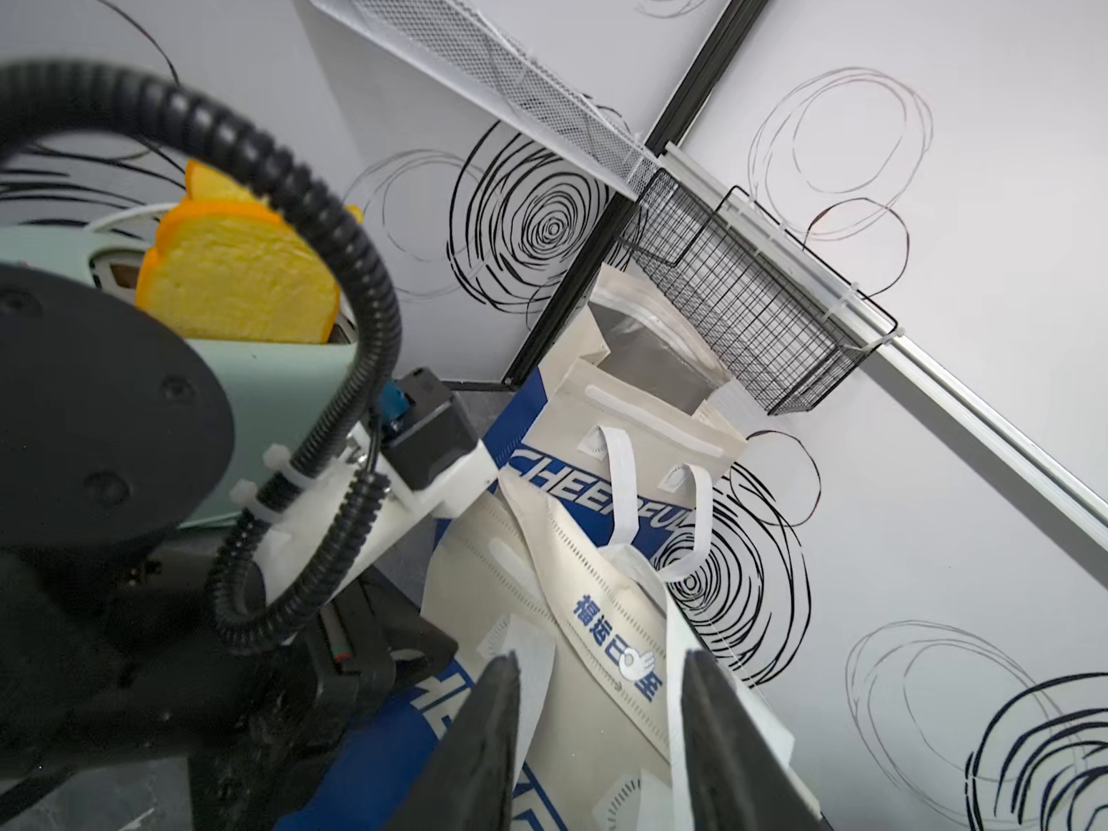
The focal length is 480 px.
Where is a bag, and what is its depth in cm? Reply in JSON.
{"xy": [545, 435], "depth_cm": 38.0}
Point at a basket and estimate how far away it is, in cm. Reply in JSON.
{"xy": [788, 350], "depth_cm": 57.6}
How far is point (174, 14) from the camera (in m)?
0.346
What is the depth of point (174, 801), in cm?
27.6
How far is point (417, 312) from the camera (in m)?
0.661
